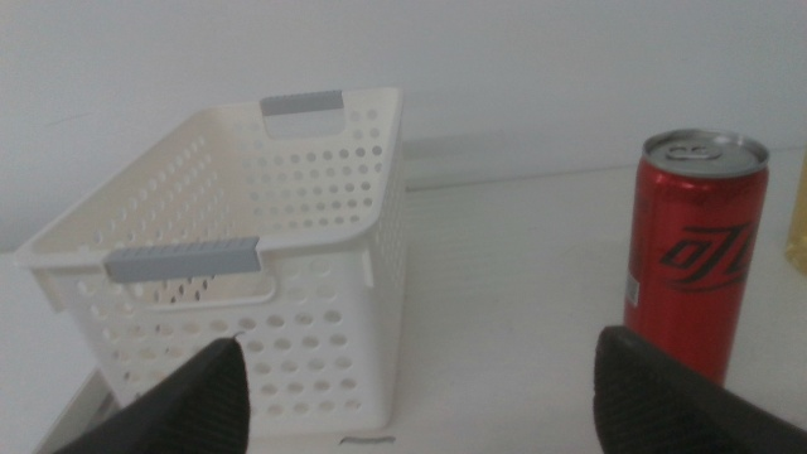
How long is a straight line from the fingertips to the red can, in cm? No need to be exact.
~20 cm.
